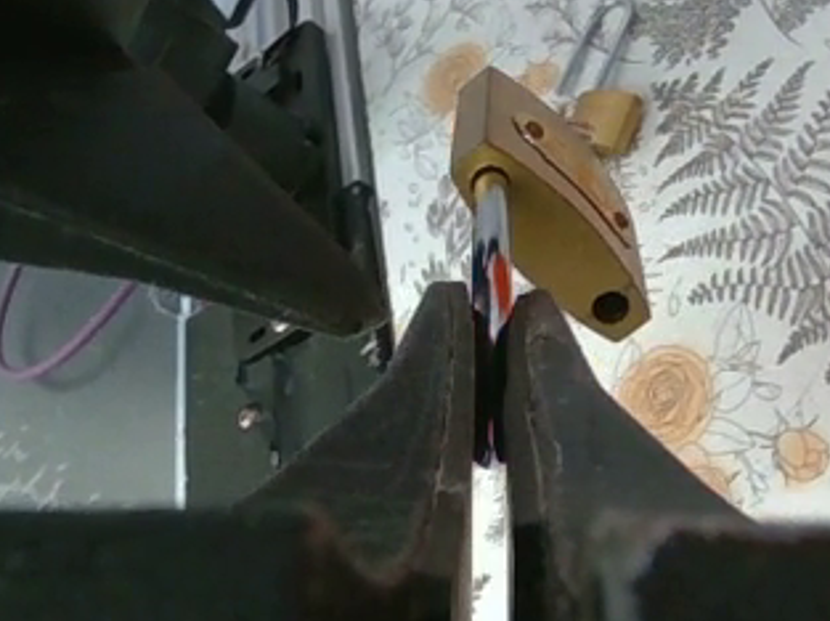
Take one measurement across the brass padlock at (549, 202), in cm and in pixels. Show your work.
True size ≈ 4.4 cm
Opposite edges: (466, 86), (638, 326)
Size in pixels = √((638 - 466)² + (326 - 86)²) = 295 px
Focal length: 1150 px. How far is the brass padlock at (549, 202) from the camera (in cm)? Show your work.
Distance = focal length × true size / size in pixels = 1150 × 4.4 / 295 = 17.2 cm
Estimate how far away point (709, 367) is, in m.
0.404
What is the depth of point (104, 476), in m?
0.580
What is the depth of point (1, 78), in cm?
20.0
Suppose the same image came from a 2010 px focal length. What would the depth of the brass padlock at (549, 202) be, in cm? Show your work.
Distance = focal length × true size / size in pixels = 2010 × 4.4 / 295 = 30.0 cm
